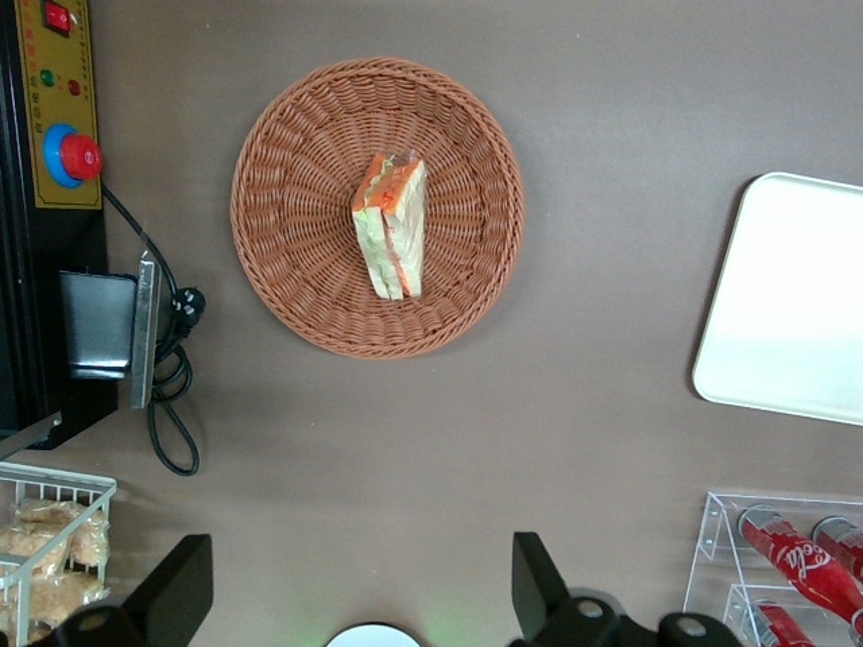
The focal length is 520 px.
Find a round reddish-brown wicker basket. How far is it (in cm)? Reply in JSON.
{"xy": [300, 162], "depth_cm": 54.8}
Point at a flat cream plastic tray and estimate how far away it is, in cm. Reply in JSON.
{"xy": [794, 324], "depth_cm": 60.1}
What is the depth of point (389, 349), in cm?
54.9
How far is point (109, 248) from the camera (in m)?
0.575
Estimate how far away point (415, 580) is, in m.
0.668
